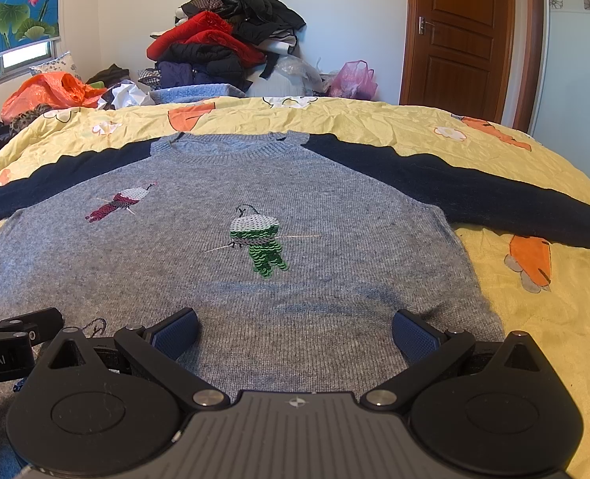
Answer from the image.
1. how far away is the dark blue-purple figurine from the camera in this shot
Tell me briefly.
I can't tell, because I don't see any dark blue-purple figurine.
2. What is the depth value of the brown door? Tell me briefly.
About 153.6 cm from the camera.
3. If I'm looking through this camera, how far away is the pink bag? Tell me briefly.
Somewhere near 163.6 cm.
